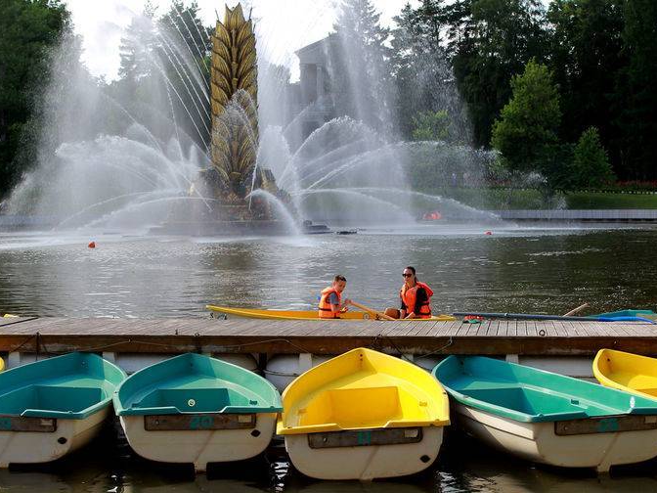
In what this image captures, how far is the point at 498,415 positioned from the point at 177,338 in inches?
224

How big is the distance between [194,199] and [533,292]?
30607 mm

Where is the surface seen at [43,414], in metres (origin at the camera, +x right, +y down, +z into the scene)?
(-3.72, 2.19, 11.45)

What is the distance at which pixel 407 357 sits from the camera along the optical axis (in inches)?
574

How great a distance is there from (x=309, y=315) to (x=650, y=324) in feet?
21.9

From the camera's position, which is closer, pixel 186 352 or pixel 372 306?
pixel 186 352

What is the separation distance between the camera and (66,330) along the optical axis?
1539cm

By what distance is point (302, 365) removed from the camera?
14638mm

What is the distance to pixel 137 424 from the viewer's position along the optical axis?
37.3 ft

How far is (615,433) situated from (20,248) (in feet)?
131

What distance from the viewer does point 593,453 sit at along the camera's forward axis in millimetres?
11232

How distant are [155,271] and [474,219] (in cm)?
4574

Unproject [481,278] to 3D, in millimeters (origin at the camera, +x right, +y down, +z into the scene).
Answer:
(5433, 1128, 31299)

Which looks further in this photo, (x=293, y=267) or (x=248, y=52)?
(x=248, y=52)

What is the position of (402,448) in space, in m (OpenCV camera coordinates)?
(0.93, 2.54, 11.08)

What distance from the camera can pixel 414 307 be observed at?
17651mm

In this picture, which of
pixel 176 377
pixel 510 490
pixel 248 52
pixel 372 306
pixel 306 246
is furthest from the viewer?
pixel 248 52

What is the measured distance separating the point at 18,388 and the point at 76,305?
12.8 m

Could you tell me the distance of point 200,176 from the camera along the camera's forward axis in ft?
179

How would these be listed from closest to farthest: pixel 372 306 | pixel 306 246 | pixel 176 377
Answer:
pixel 176 377 → pixel 372 306 → pixel 306 246

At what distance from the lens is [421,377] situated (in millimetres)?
12962

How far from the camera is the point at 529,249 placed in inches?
1713

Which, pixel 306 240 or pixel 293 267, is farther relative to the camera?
pixel 306 240
